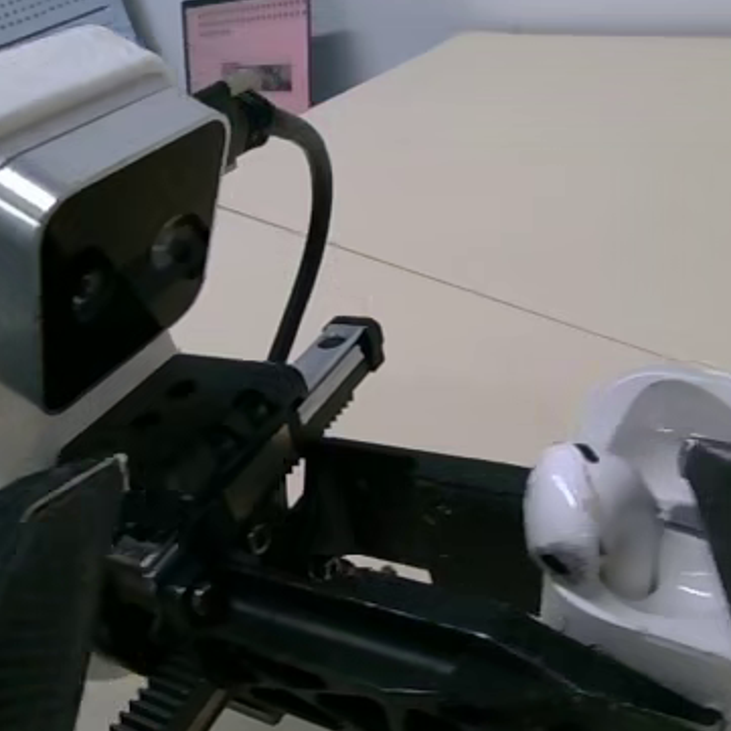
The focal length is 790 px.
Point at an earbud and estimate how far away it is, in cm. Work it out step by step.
Pixel: (594, 525)
Edges: (584, 587), (602, 454)
Apparent size = √((602 - 584)² + (587 - 454)²) = 134 px
Real size ≈ 1.7 cm
Distance = focal length × real size / apparent size = 790 × 1.7 / 134 = 10.0 cm
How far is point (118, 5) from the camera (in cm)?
128.2
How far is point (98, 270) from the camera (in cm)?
11.4
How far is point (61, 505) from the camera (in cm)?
8.0
